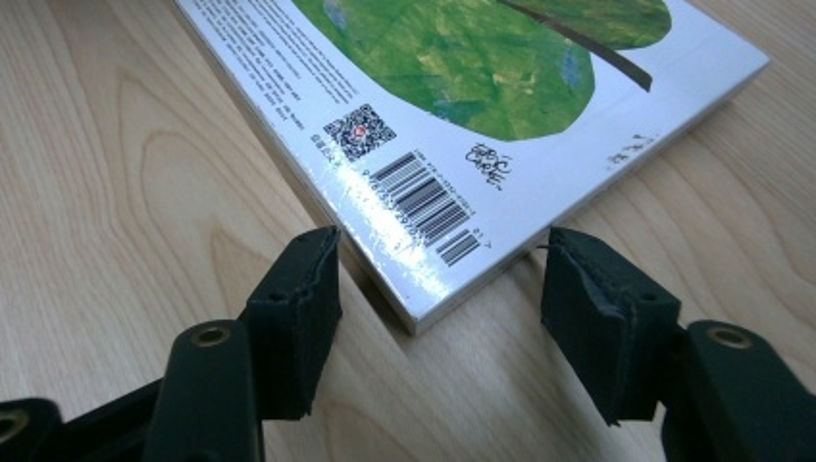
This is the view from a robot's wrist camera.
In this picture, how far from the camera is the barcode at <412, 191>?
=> It's roughly 92 millimeters from the lens.
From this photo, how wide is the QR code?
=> roughly 12 millimeters
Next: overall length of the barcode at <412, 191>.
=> It measures roughly 21 millimeters.
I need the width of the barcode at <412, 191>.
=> That'd be about 11 millimeters.
